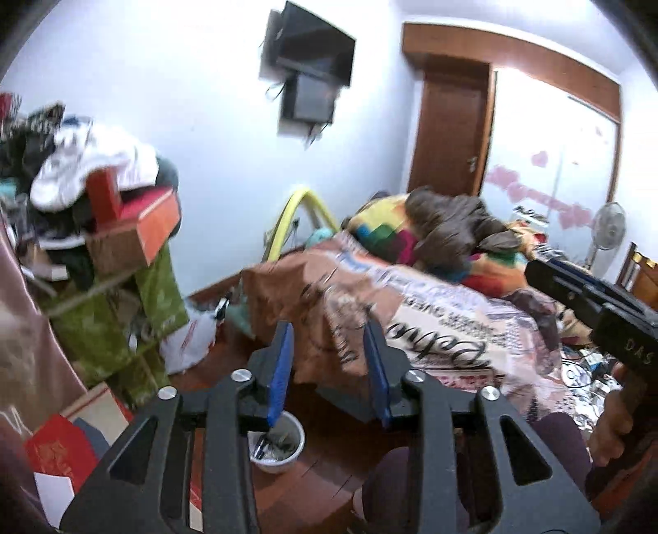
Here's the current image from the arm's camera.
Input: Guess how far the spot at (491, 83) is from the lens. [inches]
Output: approx. 61.5 inches
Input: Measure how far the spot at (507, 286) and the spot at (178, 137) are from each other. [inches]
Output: approx. 56.7 inches
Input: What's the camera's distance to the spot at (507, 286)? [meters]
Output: approx. 0.765 meters
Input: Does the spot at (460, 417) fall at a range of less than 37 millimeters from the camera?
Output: no
